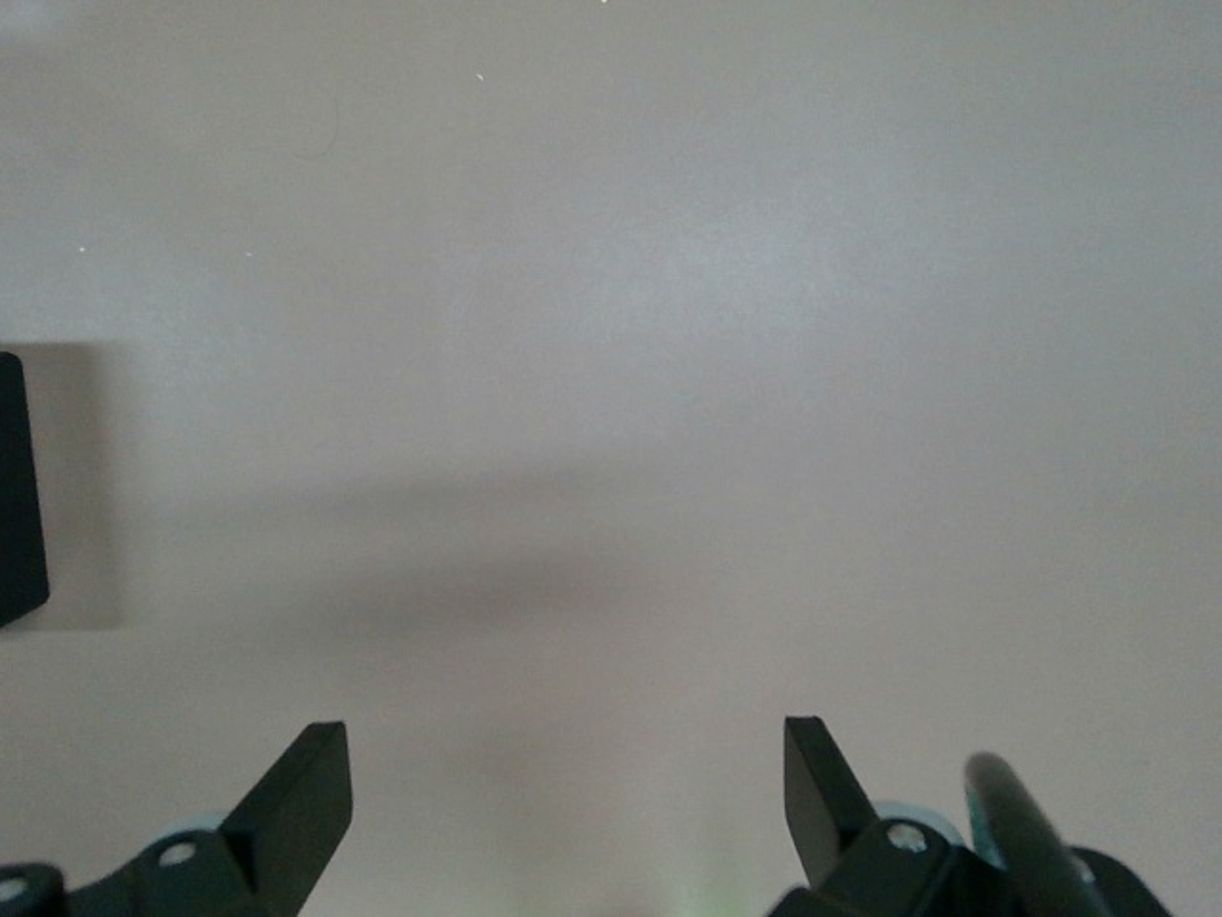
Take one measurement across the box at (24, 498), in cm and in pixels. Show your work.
Actual span ≈ 19.8 cm
Edges: (24, 381), (24, 616)
Span in pixels = 616 - 381 = 235 px
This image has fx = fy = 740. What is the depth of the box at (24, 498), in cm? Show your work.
Distance from the camera = focal length * actual span / span in pixels = 740 * 19.8 / 235 = 62.3 cm
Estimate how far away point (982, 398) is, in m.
0.619
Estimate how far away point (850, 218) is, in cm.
60.0
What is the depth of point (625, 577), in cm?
64.5
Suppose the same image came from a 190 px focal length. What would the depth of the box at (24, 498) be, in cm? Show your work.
Distance from the camera = focal length * actual span / span in pixels = 190 * 19.8 / 235 = 16.0 cm
